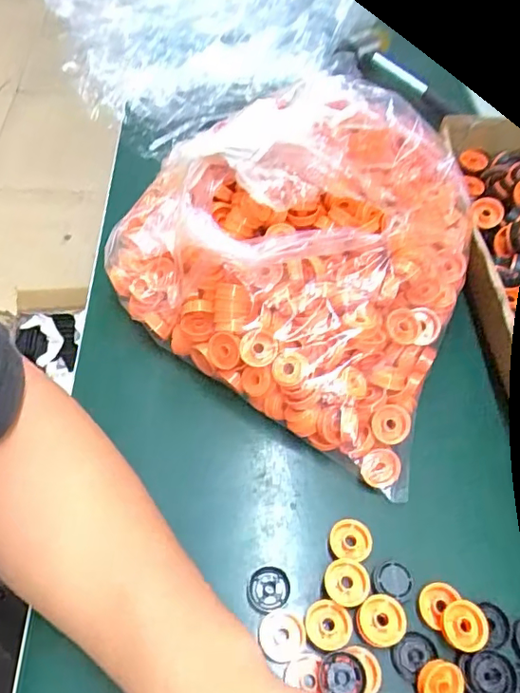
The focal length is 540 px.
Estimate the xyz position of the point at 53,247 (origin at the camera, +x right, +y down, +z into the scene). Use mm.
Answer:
(-638, -306, 1678)

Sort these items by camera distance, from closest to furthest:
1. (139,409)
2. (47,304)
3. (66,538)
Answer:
1. (66,538)
2. (139,409)
3. (47,304)

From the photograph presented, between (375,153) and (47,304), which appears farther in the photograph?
(47,304)

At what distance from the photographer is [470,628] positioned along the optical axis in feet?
1.01

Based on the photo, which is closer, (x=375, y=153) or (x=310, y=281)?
(x=310, y=281)

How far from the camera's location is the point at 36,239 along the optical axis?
65.68 inches

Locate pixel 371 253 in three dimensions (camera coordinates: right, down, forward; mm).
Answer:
(77, -64, 374)

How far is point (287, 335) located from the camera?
35.7 centimetres

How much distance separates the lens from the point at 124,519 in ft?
0.96

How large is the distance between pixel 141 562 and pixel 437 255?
11.36 inches

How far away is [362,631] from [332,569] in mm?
37

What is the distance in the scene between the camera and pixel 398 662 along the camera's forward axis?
309mm

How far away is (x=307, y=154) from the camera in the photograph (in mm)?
377

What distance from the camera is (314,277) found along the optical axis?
371mm

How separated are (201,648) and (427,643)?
140 mm

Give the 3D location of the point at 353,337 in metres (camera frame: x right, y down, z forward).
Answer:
(0.061, -0.006, 0.357)

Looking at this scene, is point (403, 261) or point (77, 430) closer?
point (77, 430)

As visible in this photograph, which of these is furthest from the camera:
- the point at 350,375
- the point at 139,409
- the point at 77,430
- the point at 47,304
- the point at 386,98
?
the point at 47,304

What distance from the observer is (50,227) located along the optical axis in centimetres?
163.4

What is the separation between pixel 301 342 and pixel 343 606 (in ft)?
0.53

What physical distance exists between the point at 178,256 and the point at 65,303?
0.83 metres

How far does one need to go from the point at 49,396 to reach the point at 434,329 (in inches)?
10.27

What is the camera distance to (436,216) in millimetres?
410
